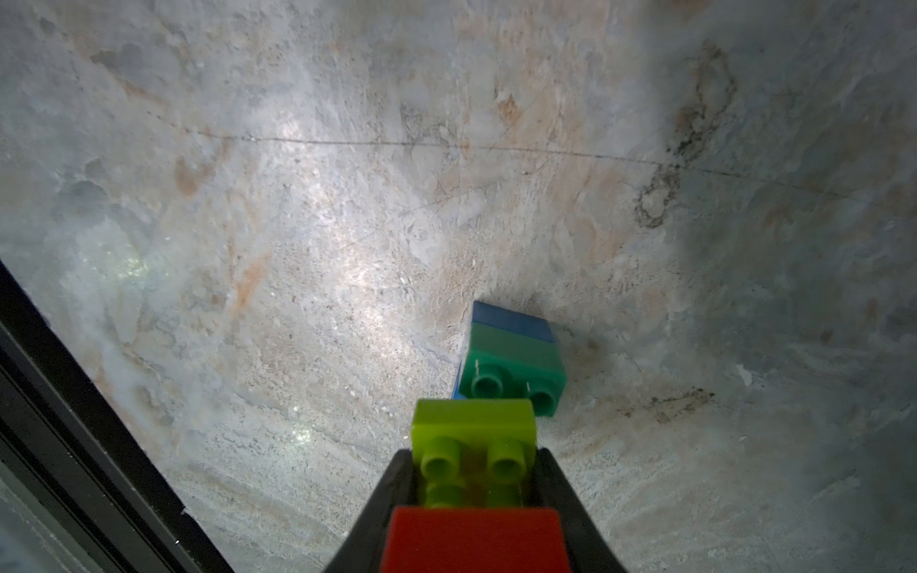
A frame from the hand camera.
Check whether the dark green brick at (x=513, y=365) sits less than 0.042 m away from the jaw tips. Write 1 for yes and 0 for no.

1

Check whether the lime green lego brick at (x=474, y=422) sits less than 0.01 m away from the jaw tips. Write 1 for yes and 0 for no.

0

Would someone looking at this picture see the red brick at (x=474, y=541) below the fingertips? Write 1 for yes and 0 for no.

1

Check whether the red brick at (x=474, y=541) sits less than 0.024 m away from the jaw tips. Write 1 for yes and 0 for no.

0

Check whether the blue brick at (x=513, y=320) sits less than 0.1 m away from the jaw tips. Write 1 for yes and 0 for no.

1

